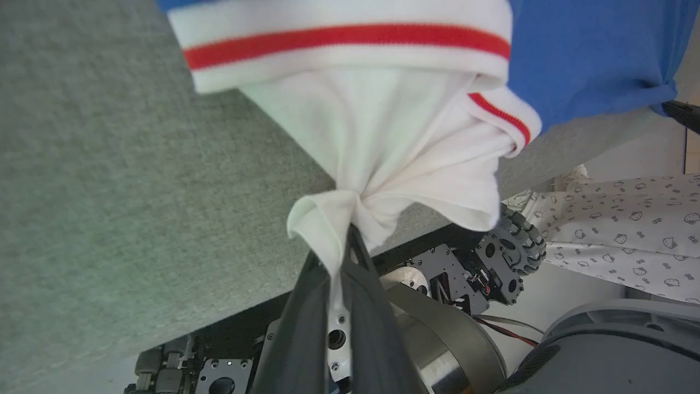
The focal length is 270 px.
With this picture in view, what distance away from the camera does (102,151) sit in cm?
6.5

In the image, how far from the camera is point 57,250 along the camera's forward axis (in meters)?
0.069

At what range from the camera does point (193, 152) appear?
0.254 feet

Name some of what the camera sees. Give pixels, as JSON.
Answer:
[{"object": "white printed cloth", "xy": [618, 240]}]

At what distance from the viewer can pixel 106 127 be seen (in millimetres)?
63

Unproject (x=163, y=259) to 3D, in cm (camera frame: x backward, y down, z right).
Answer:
(-8.7, 2.3, -6.0)

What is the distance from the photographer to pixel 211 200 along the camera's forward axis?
0.285 feet

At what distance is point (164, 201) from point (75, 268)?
3.1 centimetres

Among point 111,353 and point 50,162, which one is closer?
point 50,162

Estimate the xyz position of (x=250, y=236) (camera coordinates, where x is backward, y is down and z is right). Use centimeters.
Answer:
(-10.1, 1.7, -3.7)

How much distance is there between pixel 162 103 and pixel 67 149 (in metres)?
0.023

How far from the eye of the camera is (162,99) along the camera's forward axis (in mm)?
67

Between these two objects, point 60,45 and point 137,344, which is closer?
point 60,45

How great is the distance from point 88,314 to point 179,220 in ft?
0.140

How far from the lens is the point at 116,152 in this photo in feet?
0.219

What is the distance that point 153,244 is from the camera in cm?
8.4
